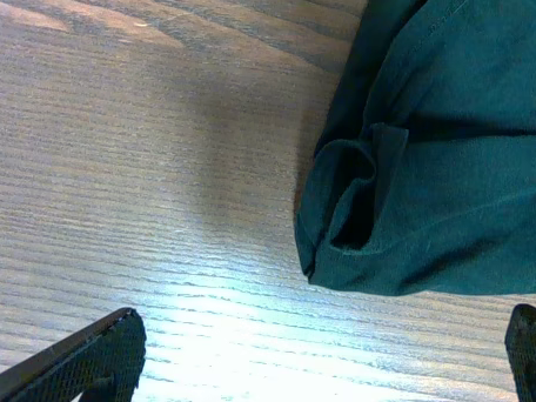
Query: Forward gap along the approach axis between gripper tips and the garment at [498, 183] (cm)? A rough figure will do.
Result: Around 13 centimetres
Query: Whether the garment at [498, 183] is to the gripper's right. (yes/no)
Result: Yes
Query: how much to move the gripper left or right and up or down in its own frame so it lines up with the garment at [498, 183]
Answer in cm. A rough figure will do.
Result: 11 centimetres to the right, 2 centimetres down
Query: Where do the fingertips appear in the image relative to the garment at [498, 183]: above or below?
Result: Below
